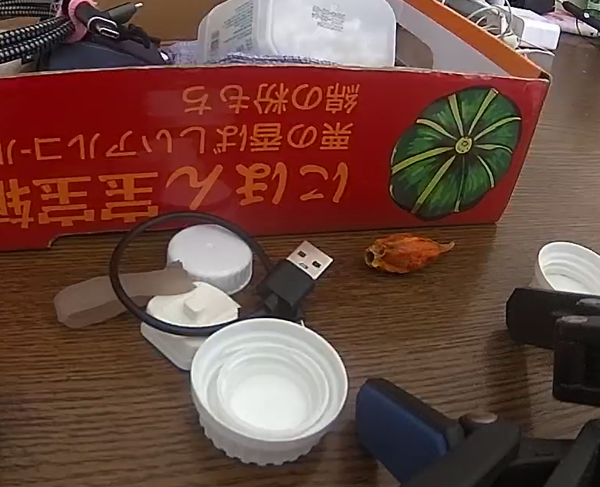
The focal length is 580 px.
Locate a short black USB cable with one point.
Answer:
(293, 276)

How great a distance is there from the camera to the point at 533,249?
241 millimetres

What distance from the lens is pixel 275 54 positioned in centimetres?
21.2

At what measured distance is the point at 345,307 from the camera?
0.20 m

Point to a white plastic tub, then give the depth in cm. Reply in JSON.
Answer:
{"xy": [301, 21], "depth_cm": 21.6}

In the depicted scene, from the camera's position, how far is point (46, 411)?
0.468 ft

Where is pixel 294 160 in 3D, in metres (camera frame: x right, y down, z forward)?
(-0.002, -0.028, 0.197)

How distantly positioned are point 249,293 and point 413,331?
5.7 centimetres

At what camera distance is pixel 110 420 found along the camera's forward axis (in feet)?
0.47

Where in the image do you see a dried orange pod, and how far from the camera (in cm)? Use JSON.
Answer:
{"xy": [405, 255], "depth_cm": 20.9}

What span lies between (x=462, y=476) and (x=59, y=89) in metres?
0.14

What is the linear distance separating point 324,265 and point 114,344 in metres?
0.07

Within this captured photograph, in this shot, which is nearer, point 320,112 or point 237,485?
point 237,485

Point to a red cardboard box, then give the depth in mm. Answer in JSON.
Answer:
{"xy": [100, 168], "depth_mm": 177}

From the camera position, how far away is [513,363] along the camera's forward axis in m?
0.19

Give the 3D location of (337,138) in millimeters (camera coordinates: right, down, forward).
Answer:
(13, -36, 196)

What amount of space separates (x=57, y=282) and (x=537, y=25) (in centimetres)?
51.5

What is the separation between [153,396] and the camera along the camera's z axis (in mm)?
154

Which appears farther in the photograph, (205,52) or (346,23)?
(205,52)

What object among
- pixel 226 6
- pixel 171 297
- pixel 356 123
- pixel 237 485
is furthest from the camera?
pixel 226 6

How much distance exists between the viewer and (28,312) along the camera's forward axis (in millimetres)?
170
